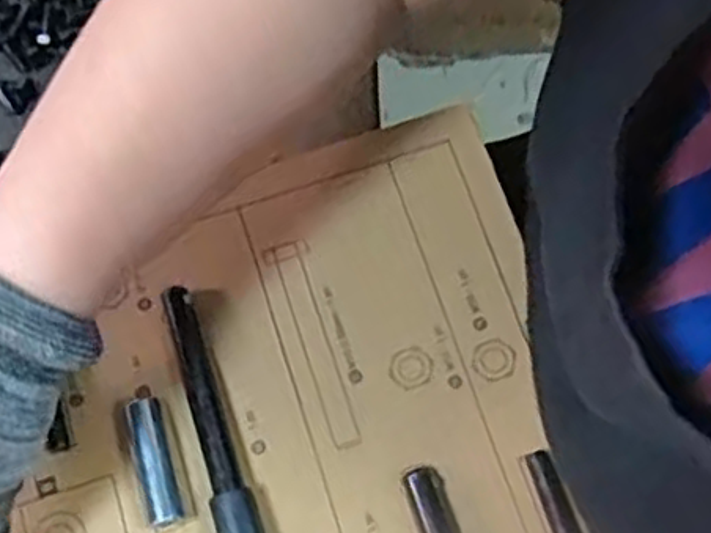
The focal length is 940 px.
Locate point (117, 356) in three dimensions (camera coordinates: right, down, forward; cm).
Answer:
(-9.8, 3.7, 38.7)

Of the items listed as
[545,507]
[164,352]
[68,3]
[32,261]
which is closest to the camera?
[32,261]

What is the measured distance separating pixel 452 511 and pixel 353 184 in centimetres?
14.6

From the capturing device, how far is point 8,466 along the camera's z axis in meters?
0.305

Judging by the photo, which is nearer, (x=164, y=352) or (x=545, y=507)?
(x=545, y=507)

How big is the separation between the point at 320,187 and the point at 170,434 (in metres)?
0.123

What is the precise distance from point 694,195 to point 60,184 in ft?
0.624

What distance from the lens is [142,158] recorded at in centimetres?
30.8

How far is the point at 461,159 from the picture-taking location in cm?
41.2

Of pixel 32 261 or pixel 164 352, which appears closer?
pixel 32 261

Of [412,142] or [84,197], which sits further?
[412,142]

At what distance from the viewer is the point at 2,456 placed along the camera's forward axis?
30.1 cm

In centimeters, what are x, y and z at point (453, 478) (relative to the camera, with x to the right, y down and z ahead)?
(3.8, 8.3, 36.2)

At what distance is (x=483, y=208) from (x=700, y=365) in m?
0.170

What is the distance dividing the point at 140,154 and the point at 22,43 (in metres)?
0.196

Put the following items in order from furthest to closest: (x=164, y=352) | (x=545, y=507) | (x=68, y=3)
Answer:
(x=68, y=3) > (x=164, y=352) > (x=545, y=507)

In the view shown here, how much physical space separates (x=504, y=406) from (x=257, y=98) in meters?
0.153

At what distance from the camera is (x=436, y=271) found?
15.63 inches

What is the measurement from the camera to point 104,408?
381 mm

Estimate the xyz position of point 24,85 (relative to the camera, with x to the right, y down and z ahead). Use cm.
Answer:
(-15.8, -8.6, 46.2)

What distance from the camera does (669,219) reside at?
25.9 cm

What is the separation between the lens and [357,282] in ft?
1.305

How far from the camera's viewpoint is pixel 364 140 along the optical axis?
1.374ft
